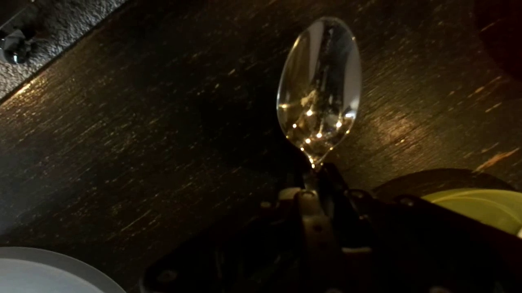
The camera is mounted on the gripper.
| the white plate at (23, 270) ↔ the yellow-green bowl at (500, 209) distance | 0.32 m |
